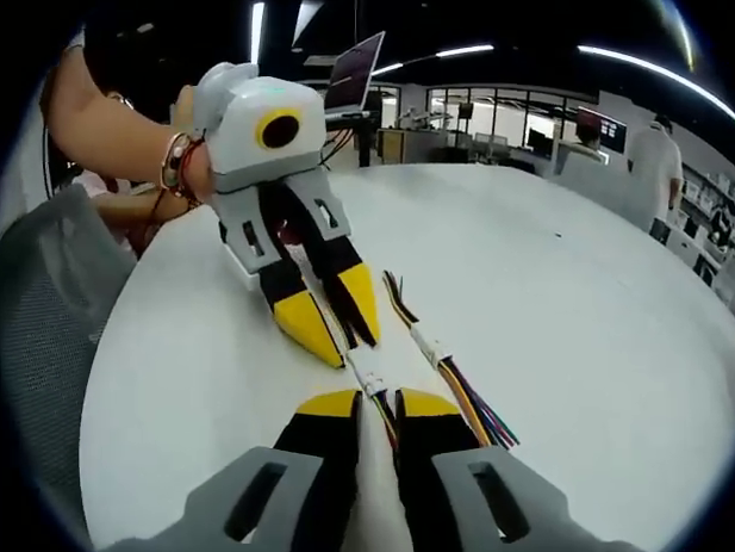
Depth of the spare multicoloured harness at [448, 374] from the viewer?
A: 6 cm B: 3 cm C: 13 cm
C
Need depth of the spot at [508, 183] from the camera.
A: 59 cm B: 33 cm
A
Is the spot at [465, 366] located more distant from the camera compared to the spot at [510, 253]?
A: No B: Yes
A
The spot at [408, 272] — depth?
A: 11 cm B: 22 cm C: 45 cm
B
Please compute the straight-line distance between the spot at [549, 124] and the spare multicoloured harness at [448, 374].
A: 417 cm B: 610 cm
B
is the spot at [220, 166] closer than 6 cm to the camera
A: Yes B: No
B
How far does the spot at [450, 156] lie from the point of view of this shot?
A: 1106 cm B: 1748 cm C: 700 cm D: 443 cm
D
